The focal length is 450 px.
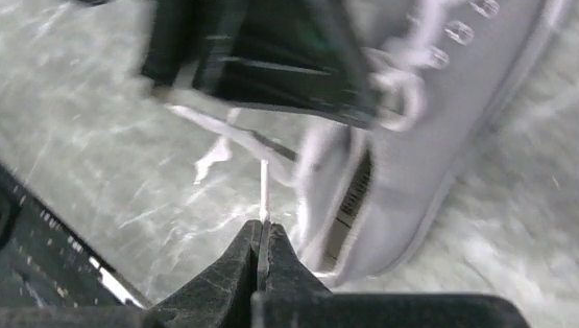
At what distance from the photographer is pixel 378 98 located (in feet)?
0.66

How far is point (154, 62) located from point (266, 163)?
15.4cm

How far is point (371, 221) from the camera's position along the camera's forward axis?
0.23m

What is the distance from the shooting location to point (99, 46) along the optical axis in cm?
35.7

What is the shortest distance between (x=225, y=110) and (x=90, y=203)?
142 mm

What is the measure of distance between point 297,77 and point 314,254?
0.09 meters

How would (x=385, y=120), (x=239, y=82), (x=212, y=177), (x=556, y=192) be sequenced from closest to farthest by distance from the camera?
1. (x=239, y=82)
2. (x=385, y=120)
3. (x=556, y=192)
4. (x=212, y=177)

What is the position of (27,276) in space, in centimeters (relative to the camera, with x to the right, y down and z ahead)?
(-22.7, 9.7, 38.4)

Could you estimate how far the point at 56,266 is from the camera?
1.223 ft

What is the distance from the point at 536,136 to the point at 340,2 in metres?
0.15

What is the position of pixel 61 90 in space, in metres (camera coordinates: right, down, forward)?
(-0.189, -0.061, 0.372)

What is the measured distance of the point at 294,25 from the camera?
17.1cm

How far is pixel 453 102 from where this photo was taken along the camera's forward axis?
0.22m

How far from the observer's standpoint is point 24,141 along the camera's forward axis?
38.8cm

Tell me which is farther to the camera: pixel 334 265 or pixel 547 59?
pixel 547 59

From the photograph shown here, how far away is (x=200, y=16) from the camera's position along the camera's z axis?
0.16 meters

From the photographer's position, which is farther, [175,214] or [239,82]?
[175,214]

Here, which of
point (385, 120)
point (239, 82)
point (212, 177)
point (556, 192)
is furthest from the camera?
point (212, 177)

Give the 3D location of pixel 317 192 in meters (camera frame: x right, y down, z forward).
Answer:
(0.015, 0.016, 0.249)

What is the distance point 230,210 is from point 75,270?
0.15 m

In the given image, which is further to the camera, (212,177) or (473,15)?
(212,177)

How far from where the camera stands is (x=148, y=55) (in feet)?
0.52

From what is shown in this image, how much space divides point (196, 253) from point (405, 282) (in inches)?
5.79
